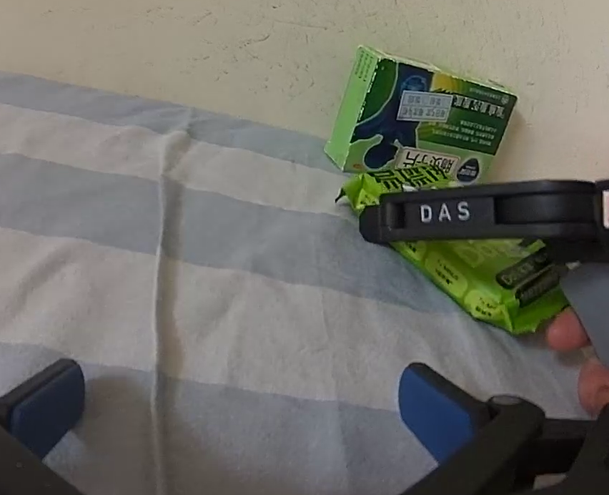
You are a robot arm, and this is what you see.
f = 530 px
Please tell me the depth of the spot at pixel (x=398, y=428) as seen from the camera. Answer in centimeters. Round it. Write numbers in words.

seventeen centimetres

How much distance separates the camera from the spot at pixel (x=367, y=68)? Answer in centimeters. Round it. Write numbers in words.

thirty centimetres

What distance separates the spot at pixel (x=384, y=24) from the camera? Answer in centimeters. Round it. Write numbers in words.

thirty-three centimetres

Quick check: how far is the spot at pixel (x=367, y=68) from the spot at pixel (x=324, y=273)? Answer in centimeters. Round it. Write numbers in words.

fourteen centimetres

